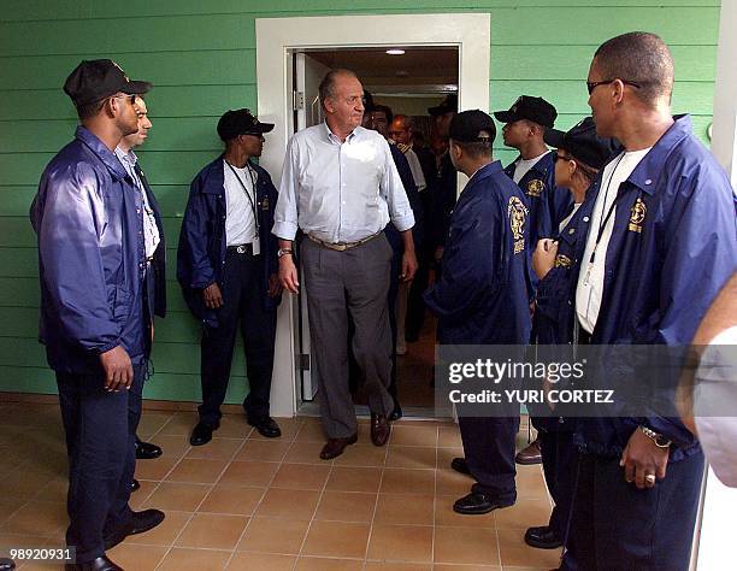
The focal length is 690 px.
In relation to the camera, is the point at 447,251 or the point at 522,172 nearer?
the point at 447,251

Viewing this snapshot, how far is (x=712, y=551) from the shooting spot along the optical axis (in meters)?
1.88

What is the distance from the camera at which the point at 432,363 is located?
4902 millimetres

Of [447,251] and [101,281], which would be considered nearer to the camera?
[101,281]

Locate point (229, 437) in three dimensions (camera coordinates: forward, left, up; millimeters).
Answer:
(3594, 726, -795)

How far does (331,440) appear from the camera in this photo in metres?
3.43

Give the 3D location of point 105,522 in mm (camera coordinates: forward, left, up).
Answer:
(2516, 961, -864)

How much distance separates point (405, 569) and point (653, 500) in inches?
44.5

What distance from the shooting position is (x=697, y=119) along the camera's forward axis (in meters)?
3.41

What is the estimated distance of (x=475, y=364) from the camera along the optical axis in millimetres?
2863

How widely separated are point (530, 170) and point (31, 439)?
285cm

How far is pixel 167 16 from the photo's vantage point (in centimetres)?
358

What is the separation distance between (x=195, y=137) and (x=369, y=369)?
1540 mm

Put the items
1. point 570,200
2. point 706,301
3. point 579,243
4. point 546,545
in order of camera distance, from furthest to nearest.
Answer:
1. point 570,200
2. point 546,545
3. point 579,243
4. point 706,301

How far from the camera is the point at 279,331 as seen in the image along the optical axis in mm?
3770

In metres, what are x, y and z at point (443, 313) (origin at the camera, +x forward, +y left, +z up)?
(2.73, -0.30, -0.11)

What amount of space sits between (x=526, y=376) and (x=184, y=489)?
1572mm

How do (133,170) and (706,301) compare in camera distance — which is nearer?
(706,301)

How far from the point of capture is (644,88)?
1.63 m

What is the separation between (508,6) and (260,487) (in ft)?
8.49

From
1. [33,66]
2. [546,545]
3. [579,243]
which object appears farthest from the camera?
[33,66]

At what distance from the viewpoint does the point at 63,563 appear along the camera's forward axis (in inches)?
96.6

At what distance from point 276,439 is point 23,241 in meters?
1.84
